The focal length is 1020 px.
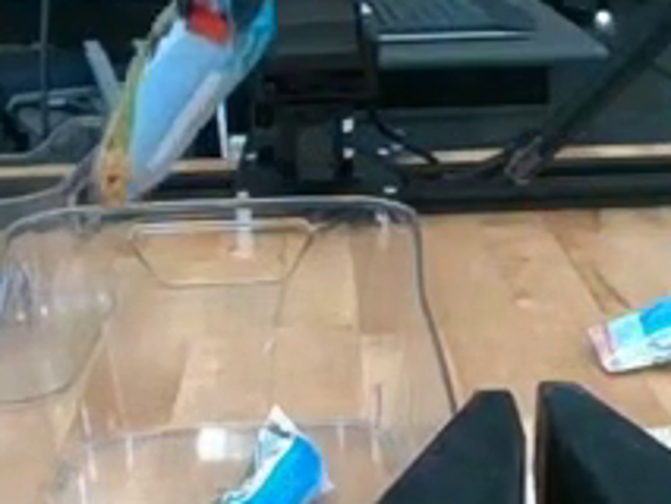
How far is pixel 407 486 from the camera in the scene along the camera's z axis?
8.0 cm

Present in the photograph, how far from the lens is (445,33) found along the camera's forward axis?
1096 mm

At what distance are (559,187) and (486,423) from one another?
0.70 meters

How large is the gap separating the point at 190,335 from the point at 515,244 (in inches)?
9.60

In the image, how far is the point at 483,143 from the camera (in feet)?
3.24

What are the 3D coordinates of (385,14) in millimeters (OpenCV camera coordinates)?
(61, -274, 1177)

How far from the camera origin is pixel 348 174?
77.5 cm

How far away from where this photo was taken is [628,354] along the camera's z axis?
20.17 inches

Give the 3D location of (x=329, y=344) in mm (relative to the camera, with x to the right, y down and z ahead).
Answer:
(-2, 51, 560)

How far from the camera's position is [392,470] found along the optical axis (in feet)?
1.43

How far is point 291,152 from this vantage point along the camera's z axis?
0.74 m

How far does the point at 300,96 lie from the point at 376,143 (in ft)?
0.35

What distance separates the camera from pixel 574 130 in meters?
0.78

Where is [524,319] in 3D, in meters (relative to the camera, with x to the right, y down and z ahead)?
(0.110, 0.039, 0.583)

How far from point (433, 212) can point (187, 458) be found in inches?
14.24

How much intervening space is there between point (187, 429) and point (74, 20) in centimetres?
72.6

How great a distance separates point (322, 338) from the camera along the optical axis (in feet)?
1.85

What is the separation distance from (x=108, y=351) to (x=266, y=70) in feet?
0.83
